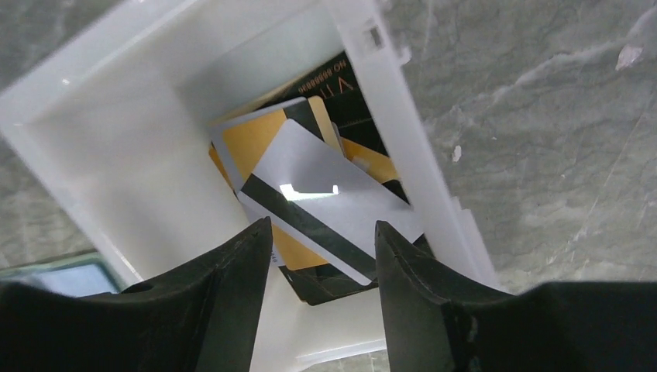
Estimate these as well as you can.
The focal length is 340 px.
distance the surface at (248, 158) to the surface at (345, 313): 11.1 centimetres
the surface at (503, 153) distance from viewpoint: 15.9 centimetres
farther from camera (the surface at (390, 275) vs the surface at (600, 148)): the surface at (600, 148)
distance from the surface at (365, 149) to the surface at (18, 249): 28.2 centimetres
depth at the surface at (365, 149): 15.6 centimetres
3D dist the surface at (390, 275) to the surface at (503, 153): 9.5 centimetres
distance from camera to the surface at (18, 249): 25.4 centimetres
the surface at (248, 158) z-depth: 16.3 centimetres
